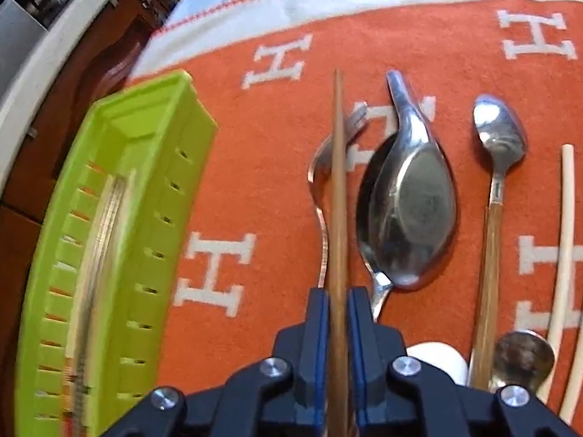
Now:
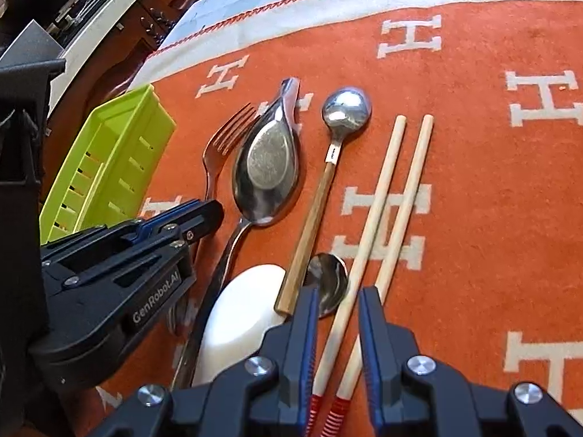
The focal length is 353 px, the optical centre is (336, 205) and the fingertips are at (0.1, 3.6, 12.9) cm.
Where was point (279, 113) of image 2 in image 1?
[421, 127]
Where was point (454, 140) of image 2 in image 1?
out of view
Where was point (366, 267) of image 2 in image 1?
[562, 338]
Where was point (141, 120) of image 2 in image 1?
[177, 121]
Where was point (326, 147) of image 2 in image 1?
[484, 181]
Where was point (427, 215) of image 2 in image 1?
out of view
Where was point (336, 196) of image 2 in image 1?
[507, 248]
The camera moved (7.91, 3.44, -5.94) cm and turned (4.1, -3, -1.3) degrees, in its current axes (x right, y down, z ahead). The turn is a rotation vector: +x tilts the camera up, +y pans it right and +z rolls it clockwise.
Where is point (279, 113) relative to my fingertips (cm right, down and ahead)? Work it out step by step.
Match in image 1: (421, 127)
Lens distortion: small
Corrected for the turn = (421, 127) rotated by (-4.1, 3, 1.3) degrees = (441, 154)
Shift in x = 441 − 279 = 162 px
Pixels from centre = 441 − 336 = 105 px
Depth = (focal length × move right − pixels from centre × move ahead) / shift = (353 × 7.91 − 105 × (-5.94)) / 162 = (2792.23 − (-623.7)) / 162 = 3415.93 / 162 = 21.1 cm
Right of the camera ≈ -3.5 cm
Down from the camera ≈ -5.7 cm
From the fingertips = (right, down, depth) − fingertips = (-3.5, -5.7, 21.1) − (0.1, 3.6, 12.9) = (-3.6, -9.3, 8.2) cm
Between the fingers? no
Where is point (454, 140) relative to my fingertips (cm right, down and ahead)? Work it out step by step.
Match in image 1: out of view, so can't triangulate
Estimated depth ≈ 17.8 cm
Right of the camera ≈ 6.2 cm
Down from the camera ≈ -3.5 cm
From the fingertips = (right, down, depth) − fingertips = (6.2, -3.5, 17.8) − (0.1, 3.6, 12.9) = (6.1, -7.1, 4.9) cm
Between the fingers? no
